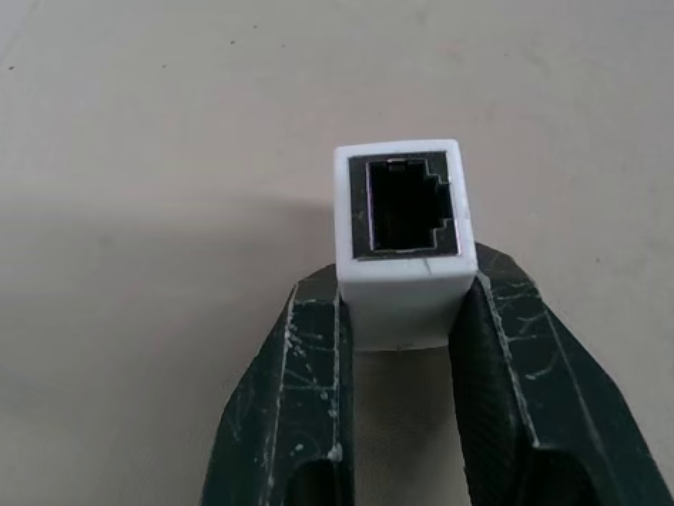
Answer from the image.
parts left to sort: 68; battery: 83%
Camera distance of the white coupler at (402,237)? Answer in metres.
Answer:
The depth is 0.089 m.
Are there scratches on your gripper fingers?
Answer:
Yes, both fingers have pale scratches and scuffs.
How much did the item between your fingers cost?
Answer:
Can't tell from the photo.
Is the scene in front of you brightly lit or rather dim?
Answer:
It is rather dim, with soft shadows on the surface.
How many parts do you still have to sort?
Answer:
68 parts
